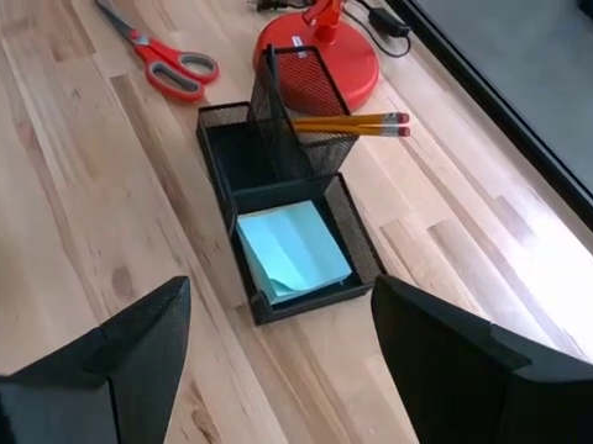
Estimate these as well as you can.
What's the straight-line gap from fingertip to the scissors at (176, 79)? Round it. About 38 cm.
